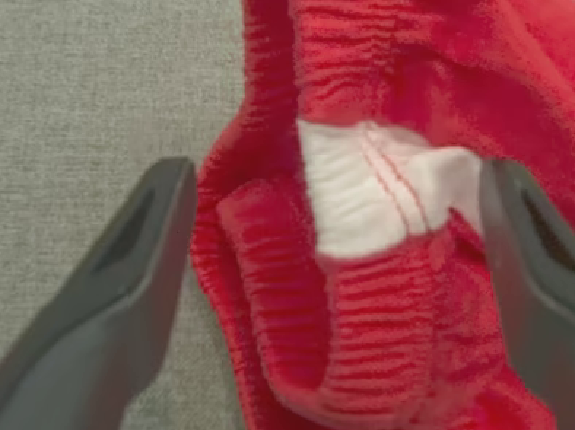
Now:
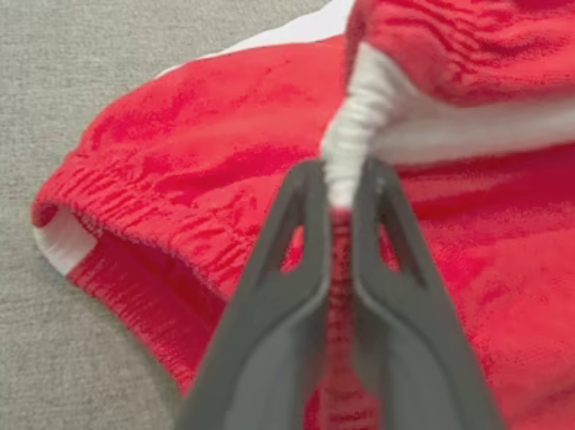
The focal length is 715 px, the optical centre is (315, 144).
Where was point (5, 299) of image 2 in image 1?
hidden
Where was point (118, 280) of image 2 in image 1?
hidden
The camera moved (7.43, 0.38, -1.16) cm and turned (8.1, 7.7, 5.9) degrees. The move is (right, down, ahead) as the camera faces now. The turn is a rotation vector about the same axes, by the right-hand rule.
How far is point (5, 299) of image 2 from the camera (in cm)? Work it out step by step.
Match in image 1: hidden, so can't triangulate
Depth: about 19.7 cm
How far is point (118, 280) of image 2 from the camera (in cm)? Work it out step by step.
Match in image 1: hidden, so can't triangulate
Depth: about 19.6 cm
